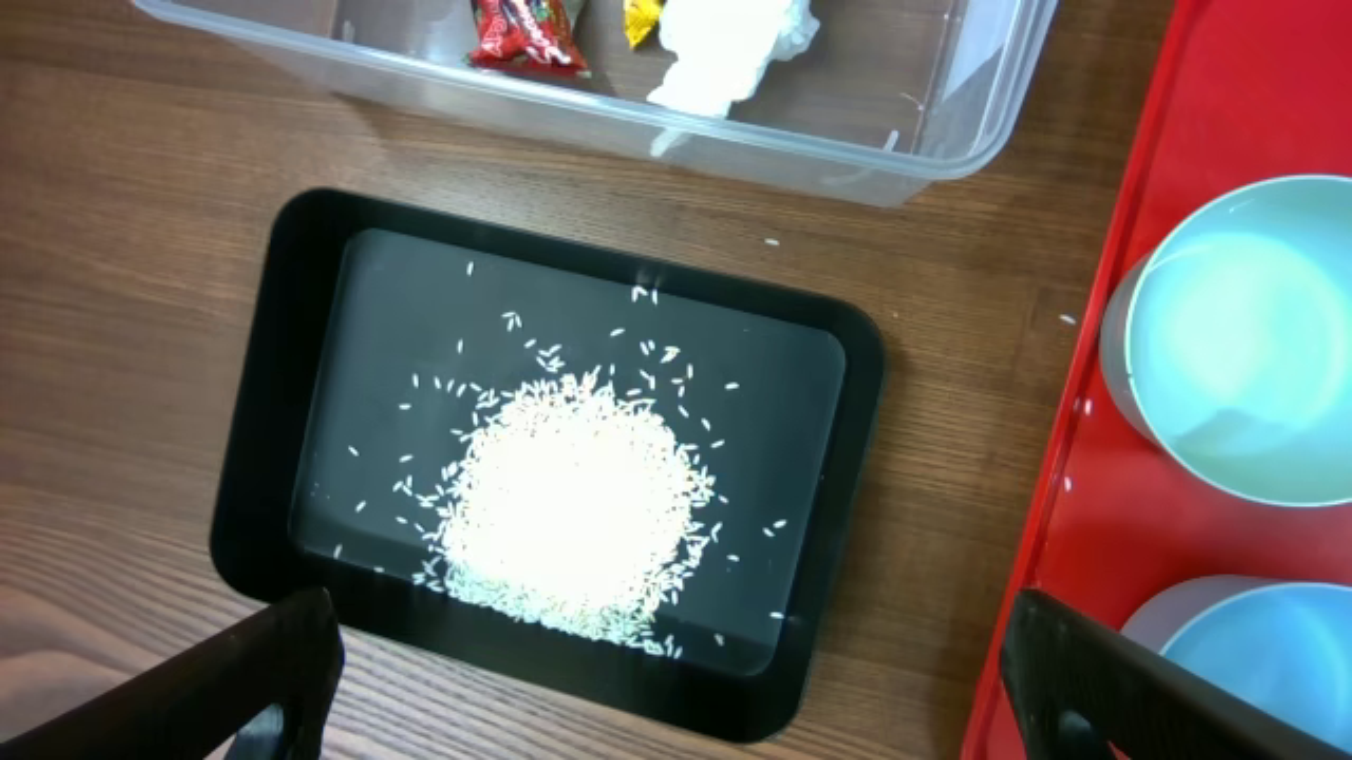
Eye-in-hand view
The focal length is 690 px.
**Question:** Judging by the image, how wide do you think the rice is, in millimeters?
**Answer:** approximately 111 mm

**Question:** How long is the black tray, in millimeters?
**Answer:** approximately 280 mm

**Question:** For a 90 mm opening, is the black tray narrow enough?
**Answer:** no

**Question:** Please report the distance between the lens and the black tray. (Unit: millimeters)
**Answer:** approximately 314 mm

